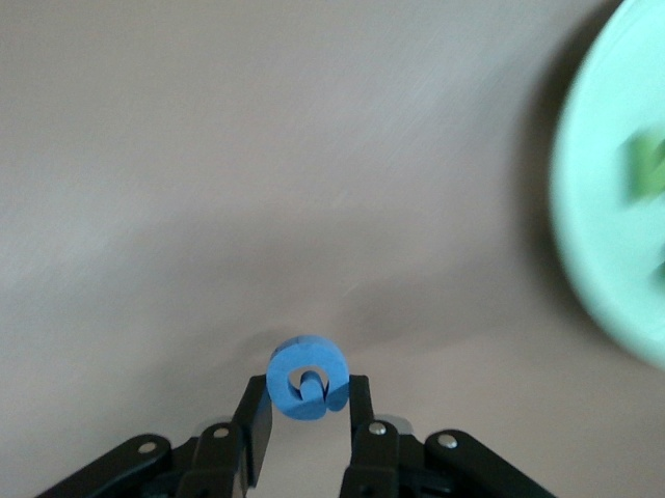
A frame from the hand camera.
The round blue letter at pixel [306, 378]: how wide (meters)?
0.030m
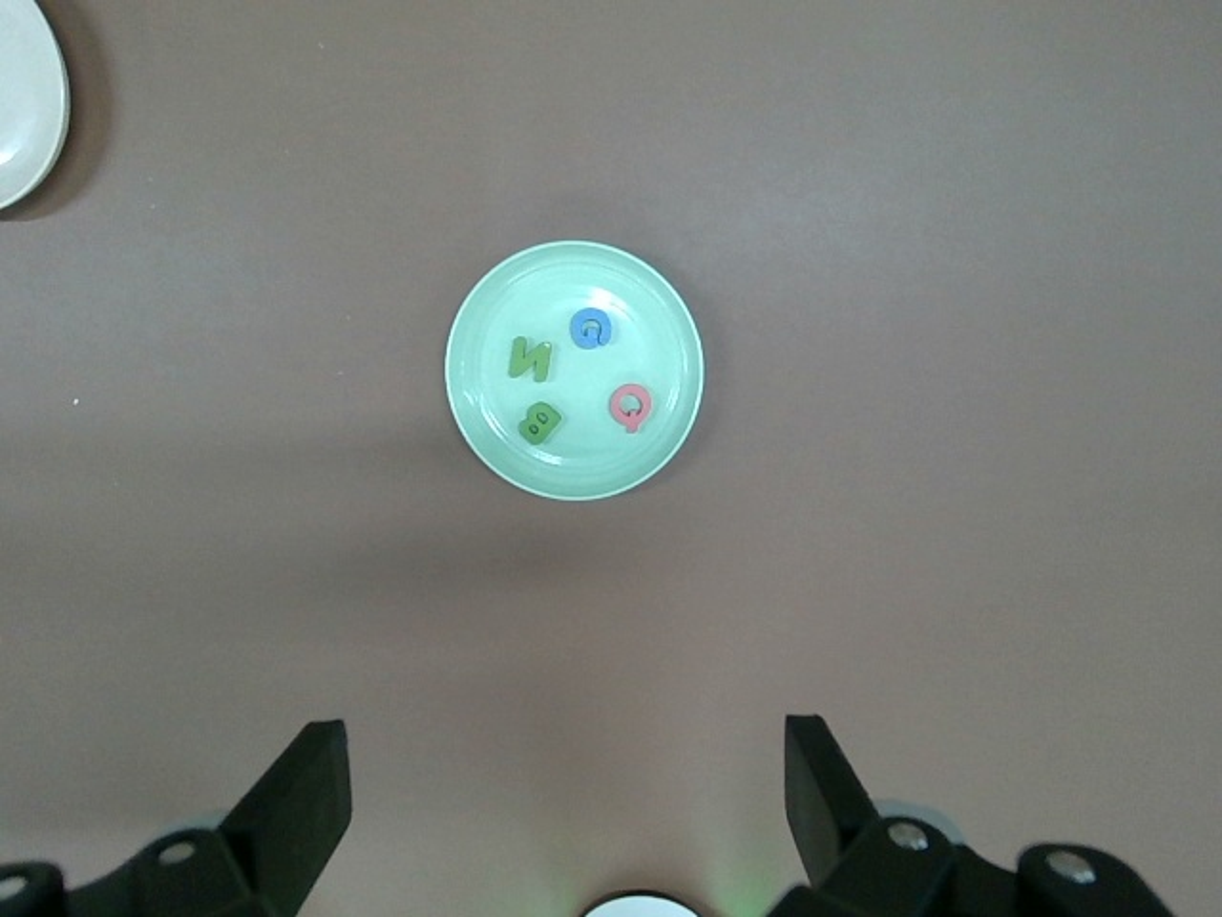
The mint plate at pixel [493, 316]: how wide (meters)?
0.198m
